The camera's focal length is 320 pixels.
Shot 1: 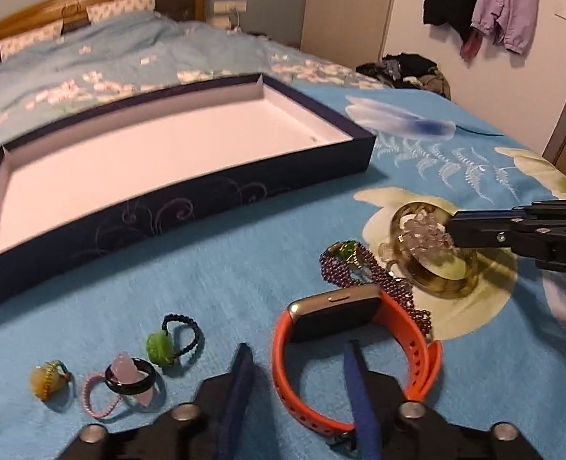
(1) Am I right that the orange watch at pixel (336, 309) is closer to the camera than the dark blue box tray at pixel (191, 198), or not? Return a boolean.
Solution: true
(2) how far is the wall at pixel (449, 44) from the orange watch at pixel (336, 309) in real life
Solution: 1.845 m
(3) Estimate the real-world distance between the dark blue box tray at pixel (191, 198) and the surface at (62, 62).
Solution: 1.366 m
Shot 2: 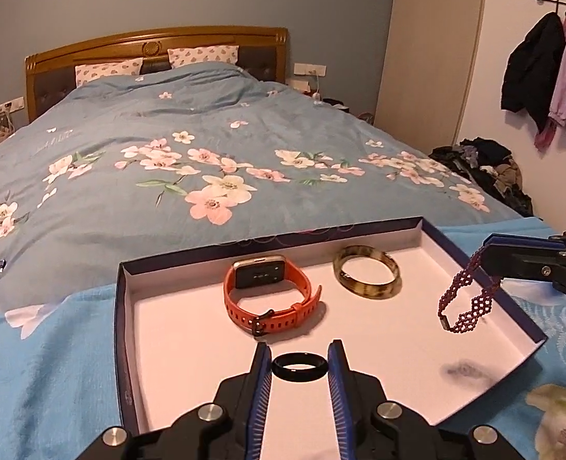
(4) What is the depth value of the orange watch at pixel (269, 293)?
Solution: 0.249 m
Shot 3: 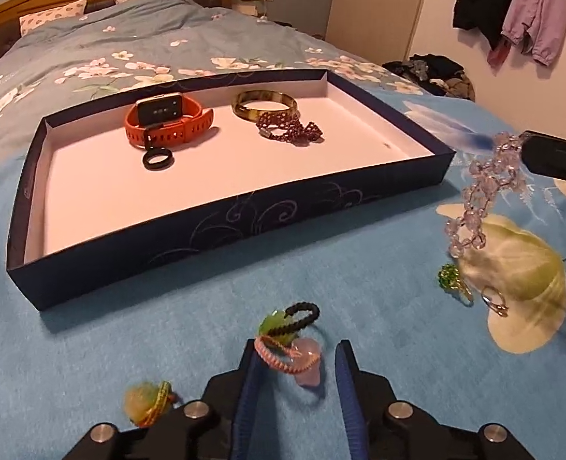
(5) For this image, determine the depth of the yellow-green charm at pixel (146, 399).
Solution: 0.097 m
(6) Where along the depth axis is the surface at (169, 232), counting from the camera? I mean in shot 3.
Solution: 0.141 m
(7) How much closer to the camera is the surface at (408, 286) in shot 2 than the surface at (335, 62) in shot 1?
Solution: 1.899 m
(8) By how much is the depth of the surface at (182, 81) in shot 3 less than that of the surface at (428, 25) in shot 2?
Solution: 1.497 m
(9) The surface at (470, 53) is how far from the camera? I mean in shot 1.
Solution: 1.254 m
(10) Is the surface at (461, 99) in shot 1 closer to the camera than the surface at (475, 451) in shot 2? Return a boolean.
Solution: false
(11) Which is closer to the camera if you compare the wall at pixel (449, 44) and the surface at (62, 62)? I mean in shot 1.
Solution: the surface at (62, 62)
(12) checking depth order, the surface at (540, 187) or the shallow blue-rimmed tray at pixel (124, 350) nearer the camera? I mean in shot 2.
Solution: the shallow blue-rimmed tray at pixel (124, 350)
